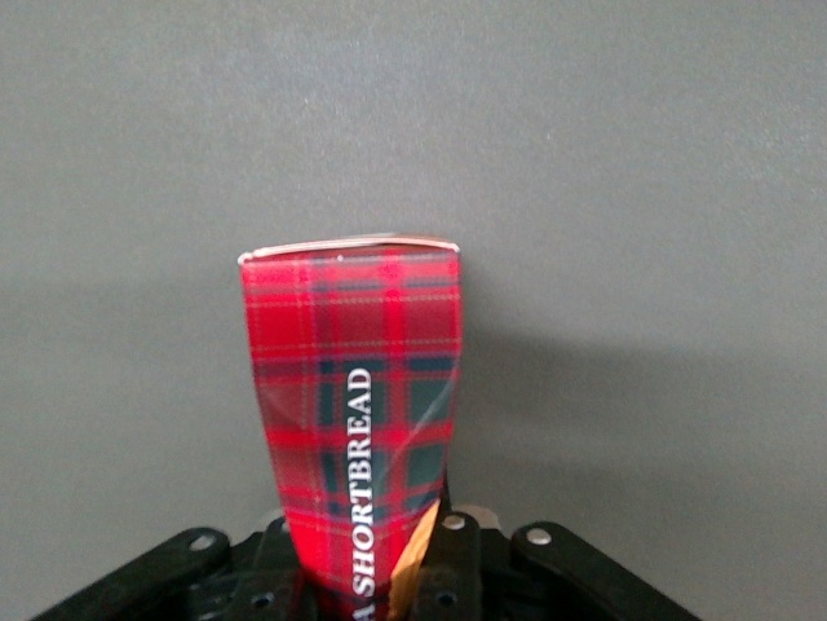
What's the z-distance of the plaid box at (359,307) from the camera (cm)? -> 9.5 cm
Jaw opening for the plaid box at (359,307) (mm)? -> 36 mm
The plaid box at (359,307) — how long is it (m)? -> 0.070 m
